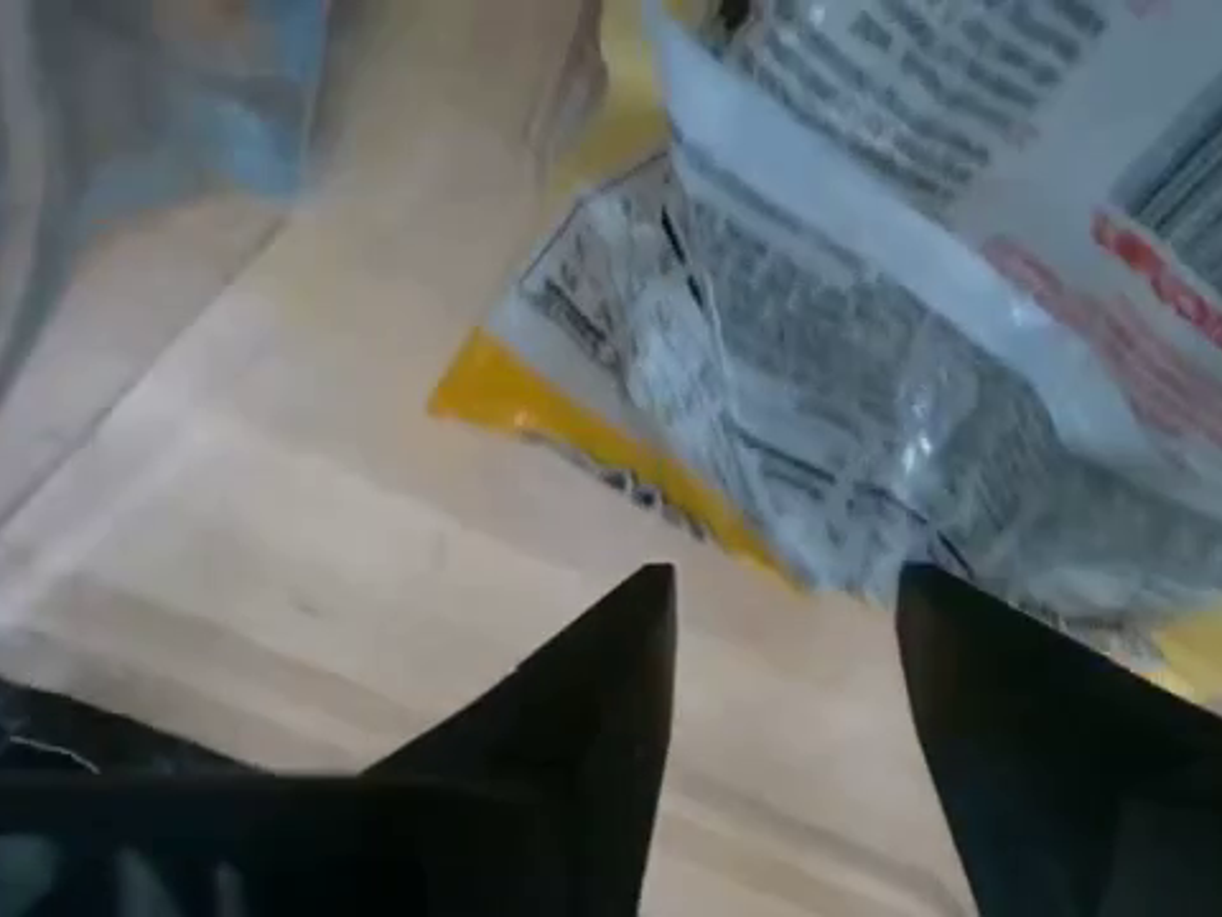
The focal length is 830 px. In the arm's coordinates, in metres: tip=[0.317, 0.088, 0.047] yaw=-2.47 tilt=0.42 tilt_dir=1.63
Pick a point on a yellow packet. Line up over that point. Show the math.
Yellow packet: at (978, 383)
Spot straight below the gripper: (832, 466)
Error right in the image: about 0.020 m
Error up in the image: about 0.014 m
Image right, in the arm's axes = (cos(yaw), sin(yaw)) = (cos(-2.47), sin(-2.47)) = (-0.783, -0.622)
Image up, in the arm's axes = (-sin(yaw), cos(yaw)) = (0.622, -0.783)
Move = error right * image right + error up * image up = 0.020 * (-0.783, -0.622) + 0.014 * (0.622, -0.783) = (-0.007, -0.023) m
Target = tip + move = (0.317, 0.088) + (-0.007, -0.023) = (0.310, 0.065) m
Length of the move = sqrt((-0.007)^2 + (-0.023)^2) = 0.024 m
Lined up already (within 0.02 m)? 0.024 >= 0.02, so no
